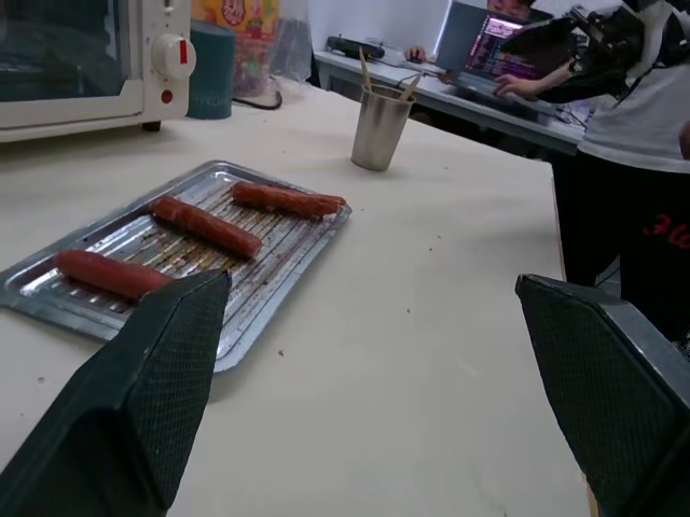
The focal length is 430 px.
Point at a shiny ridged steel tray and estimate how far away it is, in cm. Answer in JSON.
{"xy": [127, 236], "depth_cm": 27.3}
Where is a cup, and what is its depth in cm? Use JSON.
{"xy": [384, 113], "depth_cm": 46.5}
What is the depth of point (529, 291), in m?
0.097
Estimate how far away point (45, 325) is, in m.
0.199
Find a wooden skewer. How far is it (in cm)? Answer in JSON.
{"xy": [405, 96], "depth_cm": 47.9}
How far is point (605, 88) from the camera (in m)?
0.410
